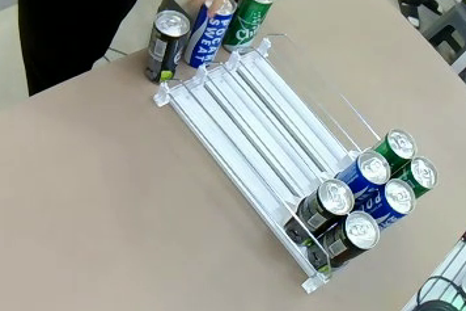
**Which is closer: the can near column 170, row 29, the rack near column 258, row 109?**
the can

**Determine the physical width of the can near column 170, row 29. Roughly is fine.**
approximately 5 cm

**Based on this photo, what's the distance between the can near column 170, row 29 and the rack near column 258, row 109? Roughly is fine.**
approximately 21 cm

